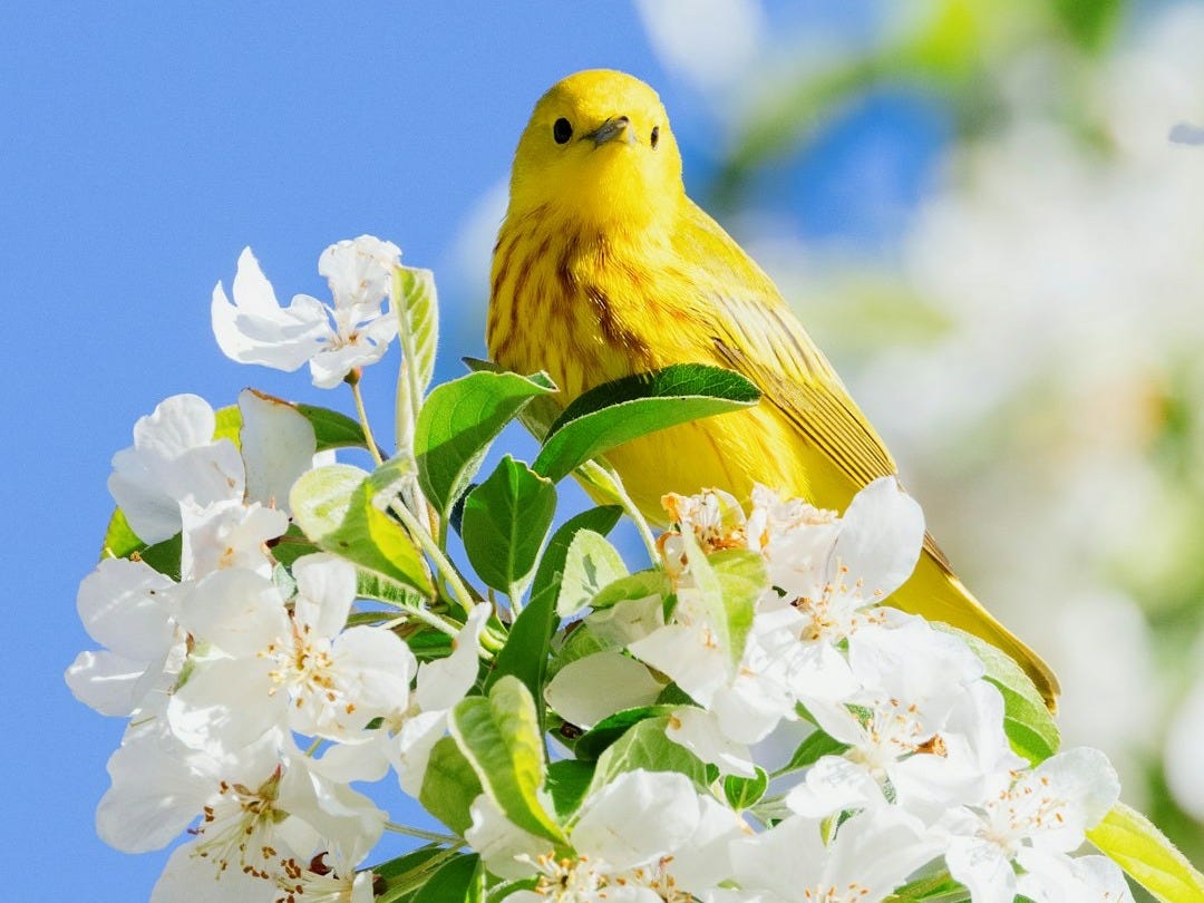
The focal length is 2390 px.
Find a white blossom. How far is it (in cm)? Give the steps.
Pixel: (287, 659)
Endpoints: (195, 663), (411, 653)
Apparent size = sqrt((411 - 195)^2 + (663 - 653)^2) = 216 px
Actual size ≈ 3.2 cm
Depth = focal length * actual size / apparent size = 2390 * 3.2 / 216 = 35.4 cm
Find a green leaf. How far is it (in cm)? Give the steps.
Pixel: (640, 411)
Endpoints: (536, 457), (740, 376)
Apparent size = sqrt((740 - 536)^2 + (457 - 376)^2) = 219 px
Actual size ≈ 3.5 cm
Depth = focal length * actual size / apparent size = 2390 * 3.5 / 219 = 38.2 cm
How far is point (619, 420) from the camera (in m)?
0.38
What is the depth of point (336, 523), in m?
0.35
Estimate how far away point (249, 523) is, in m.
0.36
